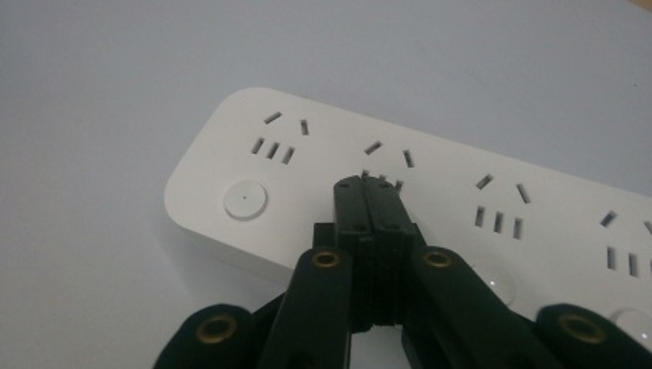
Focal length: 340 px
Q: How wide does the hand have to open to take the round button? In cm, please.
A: Looks like 1.5cm.
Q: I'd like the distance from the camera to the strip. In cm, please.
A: It's 12.8cm away.
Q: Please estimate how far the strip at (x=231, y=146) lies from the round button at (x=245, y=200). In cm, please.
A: I get 2.5cm.
